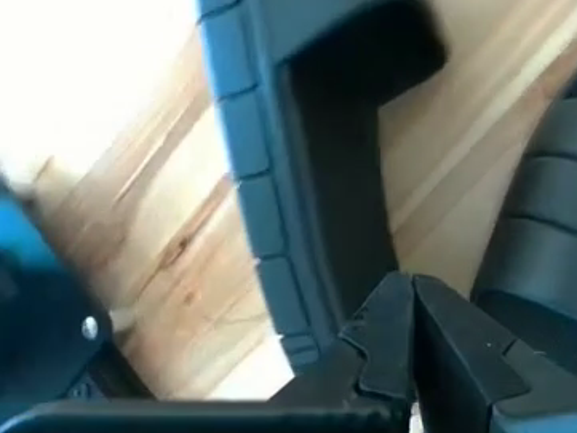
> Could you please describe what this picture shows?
It is a blurry close-up of dark, chunky objects, one with a segmented bluish edge, over a surface with wood grain, with dark gripper parts at the bottom.
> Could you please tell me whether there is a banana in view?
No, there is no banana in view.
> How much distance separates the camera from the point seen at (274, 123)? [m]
Around 0.163 meters.
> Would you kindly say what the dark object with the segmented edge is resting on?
It appears to be resting on a light surface with wood grain.
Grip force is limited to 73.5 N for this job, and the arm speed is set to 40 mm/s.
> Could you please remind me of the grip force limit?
73.5 N
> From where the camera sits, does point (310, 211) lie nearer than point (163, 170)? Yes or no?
Yes.
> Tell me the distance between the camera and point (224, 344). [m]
Around 0.276 meters.
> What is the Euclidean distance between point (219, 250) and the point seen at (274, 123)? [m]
Around 0.128 meters.
